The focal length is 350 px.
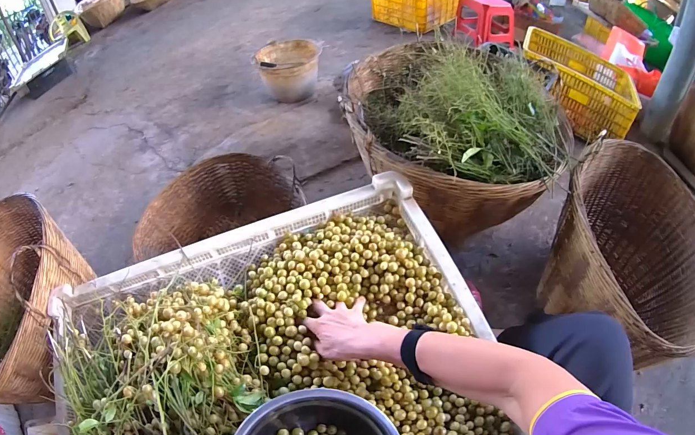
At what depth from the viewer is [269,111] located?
1.38 m

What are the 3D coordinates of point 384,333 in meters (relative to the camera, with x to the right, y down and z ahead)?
(0.051, 0.151, 0.435)

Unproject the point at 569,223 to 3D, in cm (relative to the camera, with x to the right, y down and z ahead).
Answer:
(48.6, 0.6, 63.5)

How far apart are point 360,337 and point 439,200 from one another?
371 mm

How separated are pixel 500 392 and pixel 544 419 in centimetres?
8.2

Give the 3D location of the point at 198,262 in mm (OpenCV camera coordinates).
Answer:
(-289, 86, 622)

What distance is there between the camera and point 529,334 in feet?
1.80

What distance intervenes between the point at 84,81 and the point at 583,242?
293.9cm

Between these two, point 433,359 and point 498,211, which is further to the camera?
point 498,211

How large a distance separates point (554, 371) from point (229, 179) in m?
1.03

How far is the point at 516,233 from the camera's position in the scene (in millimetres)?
1023

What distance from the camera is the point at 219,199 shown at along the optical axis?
109.0cm

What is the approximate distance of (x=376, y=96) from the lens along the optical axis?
0.97 metres

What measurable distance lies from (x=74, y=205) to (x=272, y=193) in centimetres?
101.5

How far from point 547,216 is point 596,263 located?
1.870 feet

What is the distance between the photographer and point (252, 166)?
100.9 centimetres

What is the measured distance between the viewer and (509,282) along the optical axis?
92.5 centimetres

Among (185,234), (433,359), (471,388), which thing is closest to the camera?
(471,388)

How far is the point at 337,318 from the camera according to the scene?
19.88 inches

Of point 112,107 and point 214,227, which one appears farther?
point 112,107

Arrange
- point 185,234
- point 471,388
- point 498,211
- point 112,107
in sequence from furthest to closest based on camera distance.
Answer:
point 112,107, point 185,234, point 498,211, point 471,388

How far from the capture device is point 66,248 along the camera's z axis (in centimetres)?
64.6
